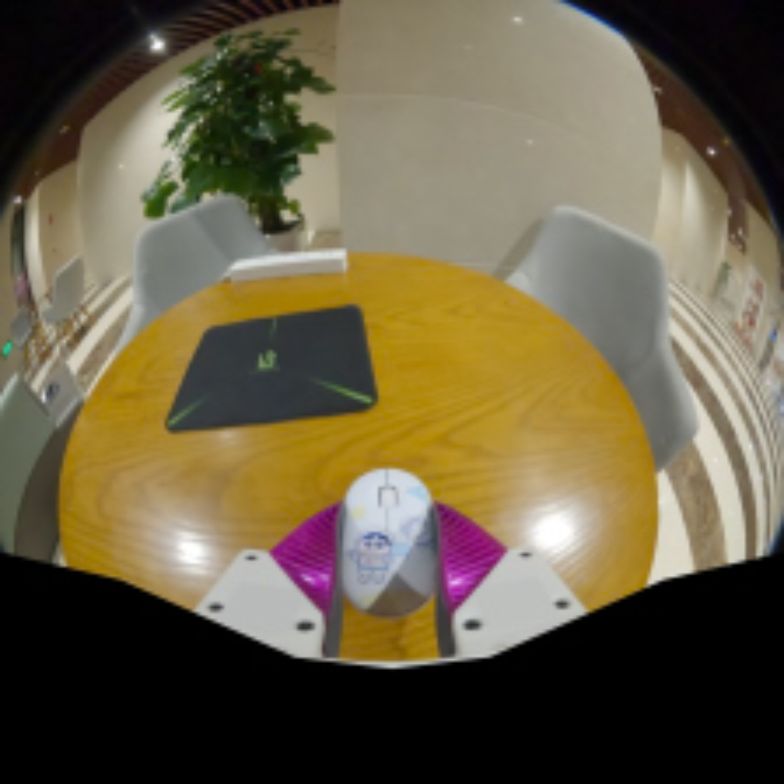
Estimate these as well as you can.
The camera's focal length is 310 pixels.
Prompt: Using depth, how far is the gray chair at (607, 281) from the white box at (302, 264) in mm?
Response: Approximately 943 mm

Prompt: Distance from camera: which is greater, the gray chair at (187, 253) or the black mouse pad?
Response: The gray chair

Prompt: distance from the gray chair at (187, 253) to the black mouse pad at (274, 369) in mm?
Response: Approximately 941 mm

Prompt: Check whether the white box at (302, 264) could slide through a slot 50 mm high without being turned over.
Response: Yes

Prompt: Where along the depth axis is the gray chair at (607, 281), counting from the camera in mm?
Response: Approximately 794 mm

